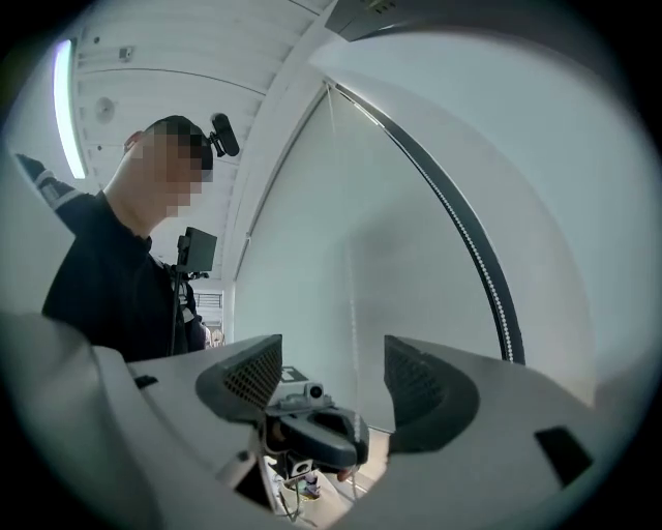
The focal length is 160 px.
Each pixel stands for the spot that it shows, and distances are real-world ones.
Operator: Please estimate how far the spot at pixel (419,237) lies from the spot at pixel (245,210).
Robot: 69.2 in.
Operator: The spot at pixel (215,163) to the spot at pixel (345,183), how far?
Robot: 60.9 in.
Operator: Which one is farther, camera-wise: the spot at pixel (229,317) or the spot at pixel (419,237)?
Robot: The spot at pixel (229,317).
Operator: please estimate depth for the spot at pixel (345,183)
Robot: 20.3 in.
